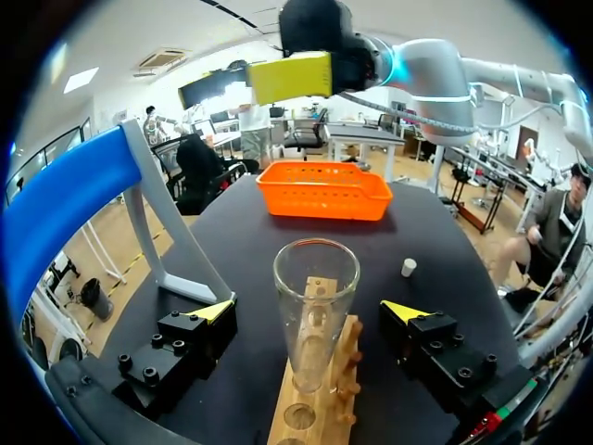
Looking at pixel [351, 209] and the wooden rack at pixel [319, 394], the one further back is pixel [351, 209].
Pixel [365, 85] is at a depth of 0.117 metres.
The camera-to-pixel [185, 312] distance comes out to 0.246 metres.
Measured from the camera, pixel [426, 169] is 3.273 metres away.
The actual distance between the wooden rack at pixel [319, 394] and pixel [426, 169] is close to 4.212 metres.
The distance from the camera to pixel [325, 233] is 0.402 metres.
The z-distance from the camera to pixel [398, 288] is 0.282 metres.
